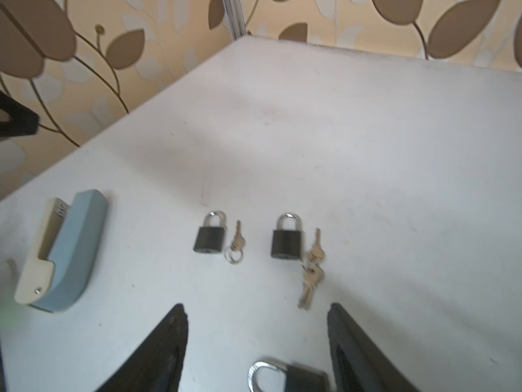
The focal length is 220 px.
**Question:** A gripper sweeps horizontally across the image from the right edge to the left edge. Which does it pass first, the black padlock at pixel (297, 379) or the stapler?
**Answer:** the black padlock

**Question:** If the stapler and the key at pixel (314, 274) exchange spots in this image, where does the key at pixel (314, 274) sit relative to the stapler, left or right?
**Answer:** left

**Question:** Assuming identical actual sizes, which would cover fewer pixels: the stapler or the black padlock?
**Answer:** the stapler

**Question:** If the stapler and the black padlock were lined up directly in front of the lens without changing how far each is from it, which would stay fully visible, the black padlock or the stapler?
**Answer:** the black padlock

